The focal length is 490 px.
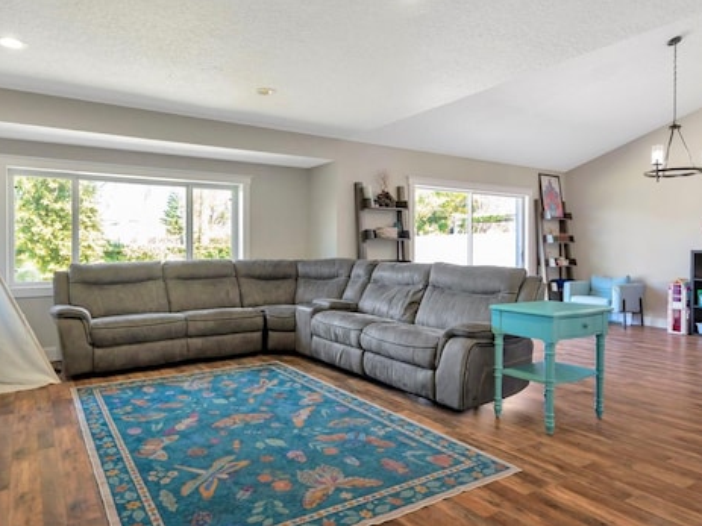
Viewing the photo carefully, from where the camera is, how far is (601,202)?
26.2ft

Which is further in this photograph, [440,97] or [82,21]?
[440,97]

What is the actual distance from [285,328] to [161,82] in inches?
102

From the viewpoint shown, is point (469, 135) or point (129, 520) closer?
point (129, 520)

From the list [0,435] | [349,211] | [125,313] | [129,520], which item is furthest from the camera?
[349,211]

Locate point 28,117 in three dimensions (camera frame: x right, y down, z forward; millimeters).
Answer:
(-2694, -1214, 3850)

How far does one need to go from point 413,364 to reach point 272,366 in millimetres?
1499

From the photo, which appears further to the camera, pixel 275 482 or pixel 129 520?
pixel 275 482

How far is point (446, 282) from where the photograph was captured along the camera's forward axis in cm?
432

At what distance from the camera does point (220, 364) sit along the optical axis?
4.53 metres

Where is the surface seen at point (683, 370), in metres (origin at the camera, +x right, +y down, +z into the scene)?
(2.97, 0.97, 4.67)

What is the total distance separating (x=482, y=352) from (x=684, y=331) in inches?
189

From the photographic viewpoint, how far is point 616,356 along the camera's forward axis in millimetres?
5194

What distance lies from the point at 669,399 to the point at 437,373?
69.2 inches

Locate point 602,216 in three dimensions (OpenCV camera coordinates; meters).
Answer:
(3.89, -0.73, 7.96)

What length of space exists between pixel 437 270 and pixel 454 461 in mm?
2145

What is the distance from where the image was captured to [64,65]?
133 inches

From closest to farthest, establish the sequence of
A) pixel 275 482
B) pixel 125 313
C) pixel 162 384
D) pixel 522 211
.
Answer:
pixel 275 482 < pixel 162 384 < pixel 125 313 < pixel 522 211

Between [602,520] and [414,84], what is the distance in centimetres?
326

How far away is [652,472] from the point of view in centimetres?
252

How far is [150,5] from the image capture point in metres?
2.60

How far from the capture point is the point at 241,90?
4081mm

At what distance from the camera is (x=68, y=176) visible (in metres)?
4.76
